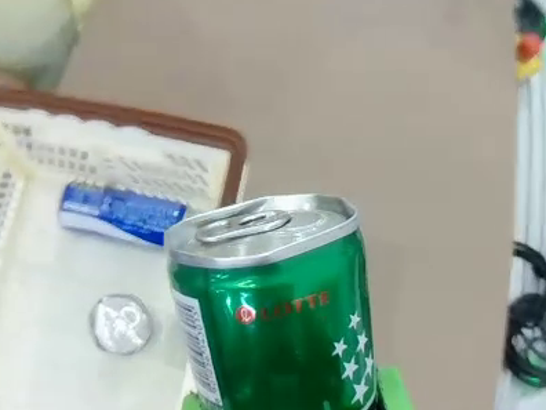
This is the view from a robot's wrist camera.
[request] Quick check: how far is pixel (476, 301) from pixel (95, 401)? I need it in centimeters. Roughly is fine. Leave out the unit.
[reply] 46
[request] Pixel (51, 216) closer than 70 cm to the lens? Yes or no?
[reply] Yes.
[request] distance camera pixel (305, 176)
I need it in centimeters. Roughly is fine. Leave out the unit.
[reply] 58
